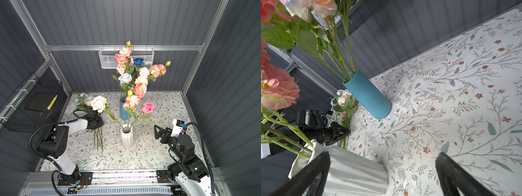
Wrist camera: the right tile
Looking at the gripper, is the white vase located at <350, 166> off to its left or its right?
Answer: left
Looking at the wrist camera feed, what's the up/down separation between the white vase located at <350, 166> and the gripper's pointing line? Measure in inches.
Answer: 5.9 in down
